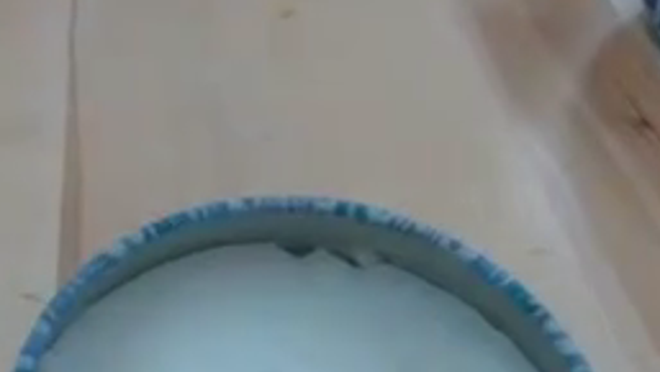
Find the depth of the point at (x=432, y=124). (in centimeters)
17.0 cm
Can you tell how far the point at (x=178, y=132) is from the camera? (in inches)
6.2 in
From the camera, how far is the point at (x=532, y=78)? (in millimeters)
188 mm
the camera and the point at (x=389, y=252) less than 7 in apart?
yes
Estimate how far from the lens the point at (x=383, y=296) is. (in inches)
4.4 in
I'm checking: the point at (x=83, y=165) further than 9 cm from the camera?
yes
